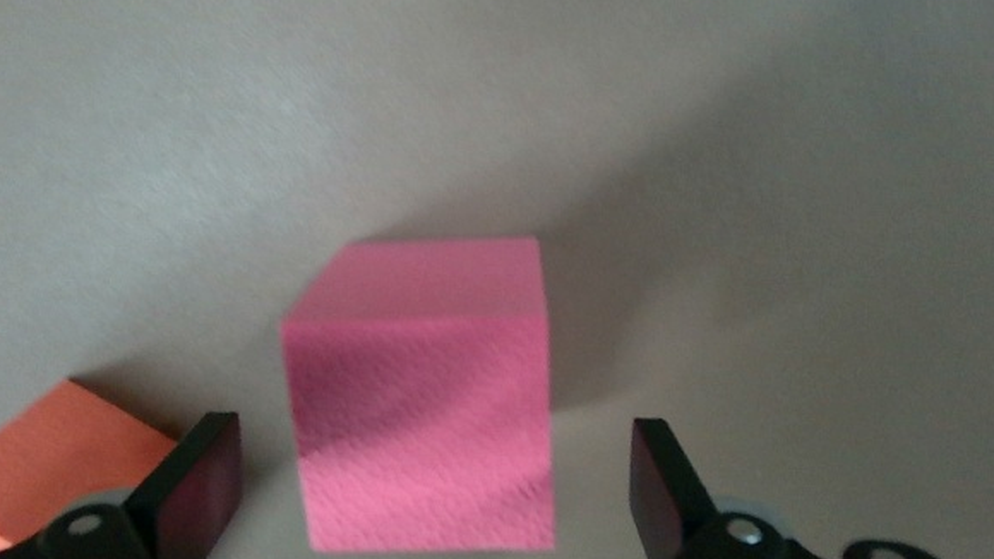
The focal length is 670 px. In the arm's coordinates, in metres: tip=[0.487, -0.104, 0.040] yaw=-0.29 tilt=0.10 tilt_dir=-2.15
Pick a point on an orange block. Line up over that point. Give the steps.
Orange block: at (71, 448)
Where the gripper would land: (436, 450)
Error right in the picture ≈ -0.110 m
Error up in the picture ≈ -0.014 m
Picture right, in the arm's axes = (cos(yaw), sin(yaw)) = (cos(-0.29), sin(-0.29)) = (0.958, -0.286)
Picture up, in the arm's axes = (-sin(yaw), cos(yaw)) = (0.286, 0.958)
Move = error right * picture right + error up * picture up = -0.110 * (0.958, -0.286) + (-0.014) * (0.286, 0.958) = (-0.109, 0.018) m
New position = tip + move = (0.487, -0.104) + (-0.109, 0.018) = (0.378, -0.086) m
Length of the move = sqrt((-0.109)^2 + 0.018^2) = 0.110 m
Already lined up (within 0.02 m)? 0.110 >= 0.02, so no
